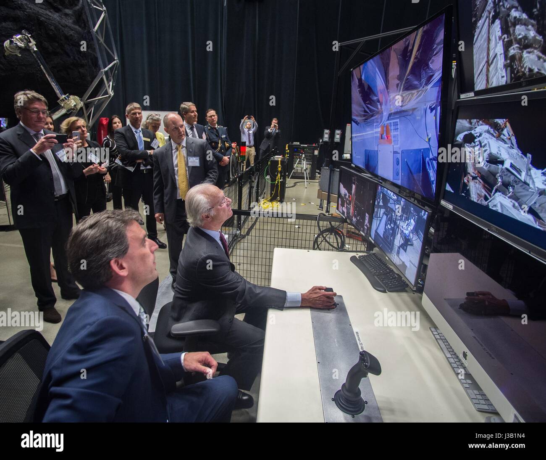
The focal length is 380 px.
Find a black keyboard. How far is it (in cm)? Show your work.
Position in the image: (379, 273)
Edge pixels: (353, 255), (404, 290)
Span in the image = √((404 - 353)² + (290 - 255)²) = 62 px
Actual span ≈ 38.5 cm
Depth = focal length · actual span / span in the image = 380 · 38.5 / 62 = 236.0 cm
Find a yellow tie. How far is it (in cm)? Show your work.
Position in the image: (182, 174)
Edge pixels: (179, 145), (184, 198)
Span in the image = √((184 - 179)² + (198 - 145)²) = 53 px
Actual span ≈ 48.5 cm
Depth = focal length · actual span / span in the image = 380 · 48.5 / 53 = 347.7 cm
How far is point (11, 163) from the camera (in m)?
2.664
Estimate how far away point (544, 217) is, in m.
1.331
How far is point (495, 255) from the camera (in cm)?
235.5
